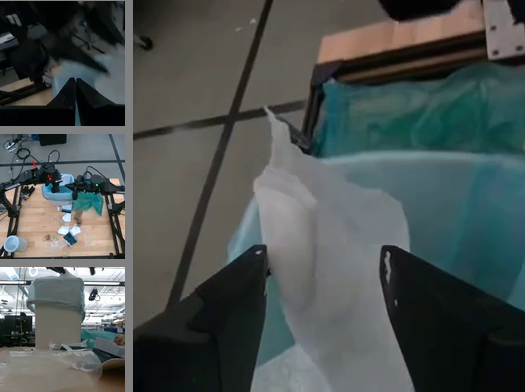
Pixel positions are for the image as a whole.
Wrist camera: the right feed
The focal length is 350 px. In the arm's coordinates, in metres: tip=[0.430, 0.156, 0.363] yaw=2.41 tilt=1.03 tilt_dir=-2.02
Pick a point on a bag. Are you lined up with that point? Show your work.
Bag: pixel (490, 228)
Going straight down, the gripper lands at: (344, 278)
Offset right in the image ≈ 0.059 m
Offset up in the image ≈ 0.051 m
Image right, in the arm's axes = (cos(yaw), sin(yaw)) = (cos(2.41), sin(2.41)) = (-0.744, 0.668)
Image up, in the arm's axes = (-sin(yaw), cos(yaw)) = (-0.668, -0.744)
Move = offset right * image right + offset up * image up = 0.059 * (-0.744, 0.668) + 0.051 * (-0.668, -0.744) = (-0.078, 0.001) m
Target = tip + move = (0.430, 0.156) + (-0.078, 0.001) = (0.352, 0.157) m
Length of the move = sqrt((-0.078)^2 + 0.001^2) = 0.078 m
Lined up (within 0.02 m)? 0.078 >= 0.02, so no
